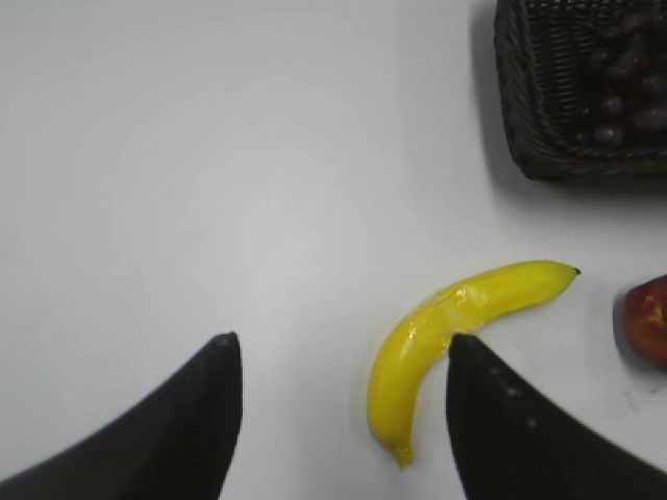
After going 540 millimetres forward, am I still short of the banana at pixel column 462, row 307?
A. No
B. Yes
A. No
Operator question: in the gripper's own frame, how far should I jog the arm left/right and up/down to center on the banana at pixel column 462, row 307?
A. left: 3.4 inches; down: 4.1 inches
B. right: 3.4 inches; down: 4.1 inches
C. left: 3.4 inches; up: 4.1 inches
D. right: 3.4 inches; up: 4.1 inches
B. right: 3.4 inches; down: 4.1 inches
